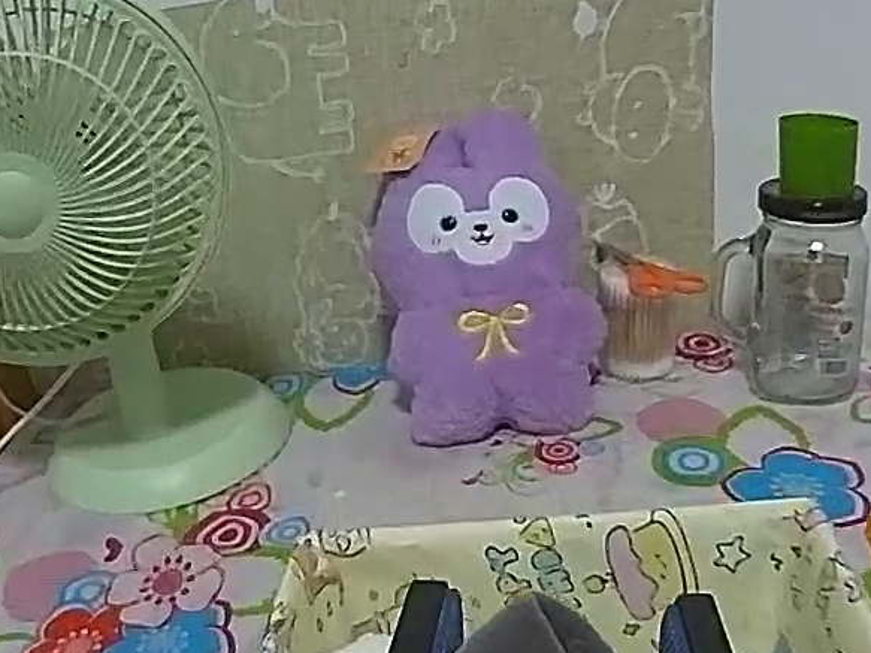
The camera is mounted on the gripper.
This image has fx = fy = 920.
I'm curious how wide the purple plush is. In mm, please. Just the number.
119

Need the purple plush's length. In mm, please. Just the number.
212

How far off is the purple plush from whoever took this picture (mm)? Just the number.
563

